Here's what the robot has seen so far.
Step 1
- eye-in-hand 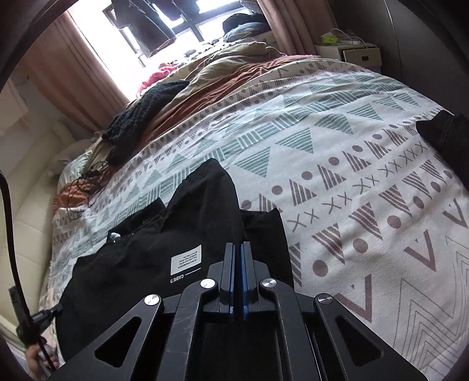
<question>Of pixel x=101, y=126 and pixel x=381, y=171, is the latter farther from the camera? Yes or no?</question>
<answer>no</answer>
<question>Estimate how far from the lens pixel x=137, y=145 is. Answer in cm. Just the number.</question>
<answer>67.1</answer>
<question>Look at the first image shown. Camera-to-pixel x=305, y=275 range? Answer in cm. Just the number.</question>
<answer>14.7</answer>
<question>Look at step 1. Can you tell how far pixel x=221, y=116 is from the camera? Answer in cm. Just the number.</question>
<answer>46.8</answer>
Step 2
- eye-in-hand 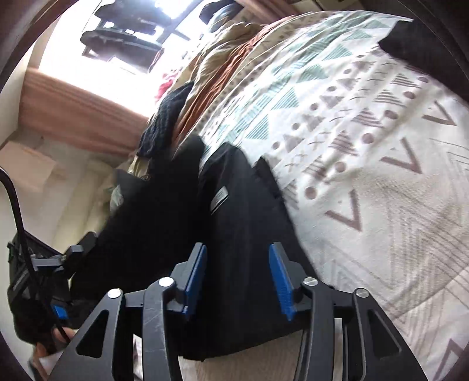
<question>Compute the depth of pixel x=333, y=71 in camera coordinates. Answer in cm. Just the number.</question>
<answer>20.8</answer>
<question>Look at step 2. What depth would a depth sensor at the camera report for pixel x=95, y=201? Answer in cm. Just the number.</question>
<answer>127.7</answer>
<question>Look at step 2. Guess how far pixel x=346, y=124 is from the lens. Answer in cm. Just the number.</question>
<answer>17.0</answer>
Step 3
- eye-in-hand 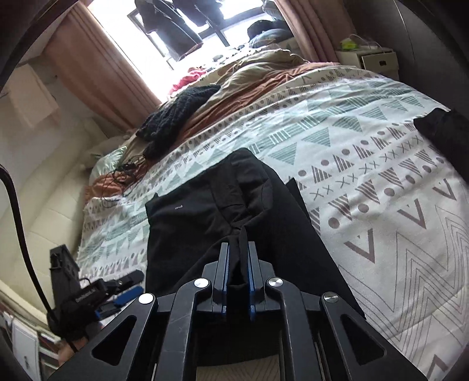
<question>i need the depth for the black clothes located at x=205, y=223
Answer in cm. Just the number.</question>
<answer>22.6</answer>
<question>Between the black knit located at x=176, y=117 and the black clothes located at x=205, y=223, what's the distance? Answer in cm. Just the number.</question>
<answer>75.8</answer>
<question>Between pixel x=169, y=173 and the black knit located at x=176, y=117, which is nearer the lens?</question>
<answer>pixel x=169, y=173</answer>
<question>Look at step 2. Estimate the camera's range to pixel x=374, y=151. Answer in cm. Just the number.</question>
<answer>13.3</answer>
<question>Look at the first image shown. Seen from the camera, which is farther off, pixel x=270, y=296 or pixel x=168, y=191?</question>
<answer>pixel x=168, y=191</answer>
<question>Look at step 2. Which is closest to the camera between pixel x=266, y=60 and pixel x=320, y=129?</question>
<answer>pixel x=320, y=129</answer>
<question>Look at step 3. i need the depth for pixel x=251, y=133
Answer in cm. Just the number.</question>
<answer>49.1</answer>
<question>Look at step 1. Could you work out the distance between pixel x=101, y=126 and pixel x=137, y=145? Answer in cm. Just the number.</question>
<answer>100.0</answer>
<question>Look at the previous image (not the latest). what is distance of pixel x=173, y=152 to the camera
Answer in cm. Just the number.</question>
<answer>79.3</answer>
